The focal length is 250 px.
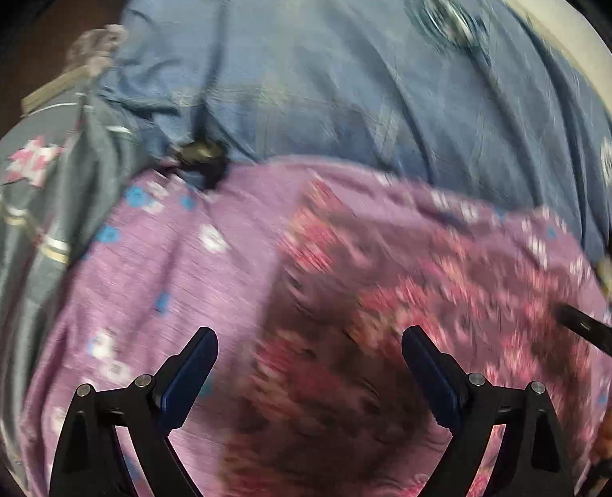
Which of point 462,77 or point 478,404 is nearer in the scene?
point 478,404

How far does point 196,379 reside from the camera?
0.272 ft

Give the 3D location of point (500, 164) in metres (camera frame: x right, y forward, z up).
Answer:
(0.198, 0.182, 0.090)

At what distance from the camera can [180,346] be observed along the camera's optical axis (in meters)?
0.134

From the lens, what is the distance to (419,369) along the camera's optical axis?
0.087 metres

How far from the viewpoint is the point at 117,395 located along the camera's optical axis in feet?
0.176

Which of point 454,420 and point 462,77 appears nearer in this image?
point 454,420

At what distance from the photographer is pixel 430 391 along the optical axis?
0.245 ft

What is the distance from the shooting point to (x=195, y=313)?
0.487 ft

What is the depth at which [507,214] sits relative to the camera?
8.03 inches

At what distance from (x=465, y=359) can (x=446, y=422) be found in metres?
0.088

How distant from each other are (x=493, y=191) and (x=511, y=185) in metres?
0.028

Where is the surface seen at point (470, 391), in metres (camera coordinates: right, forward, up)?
(0.056, 0.059, -0.048)

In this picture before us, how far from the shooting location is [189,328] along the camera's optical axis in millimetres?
142

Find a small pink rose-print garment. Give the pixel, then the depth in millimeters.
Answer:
[426, 299], 147 millimeters

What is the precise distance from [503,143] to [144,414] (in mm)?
320

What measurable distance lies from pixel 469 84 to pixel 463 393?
0.249 meters

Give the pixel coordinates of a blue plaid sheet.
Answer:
(306,88)
